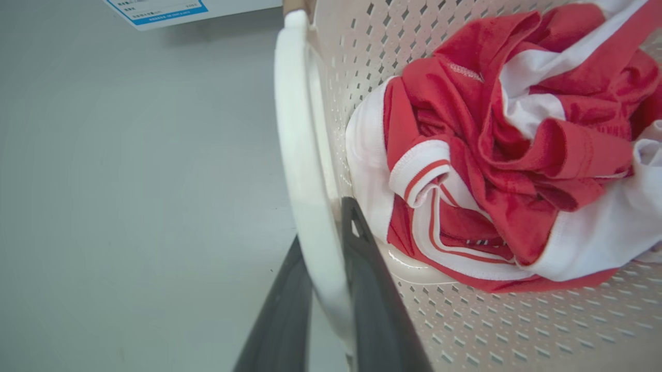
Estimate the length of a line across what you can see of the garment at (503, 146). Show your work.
Real size ≈ 18.6 cm
Edge pixels: (503, 17), (503, 290)
Size in pixels = 290 − 17 = 273 px
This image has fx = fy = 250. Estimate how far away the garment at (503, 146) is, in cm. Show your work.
Distance from the camera = focal length × real size ÷ size in pixels = 250 × 18.6 ÷ 273 = 17.0 cm
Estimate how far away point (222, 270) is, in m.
0.231
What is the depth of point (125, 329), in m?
0.230
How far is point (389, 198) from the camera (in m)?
0.169
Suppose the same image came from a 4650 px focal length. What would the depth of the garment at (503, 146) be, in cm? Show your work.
Distance from the camera = focal length × real size ÷ size in pixels = 4650 × 18.6 ÷ 273 = 316.8 cm
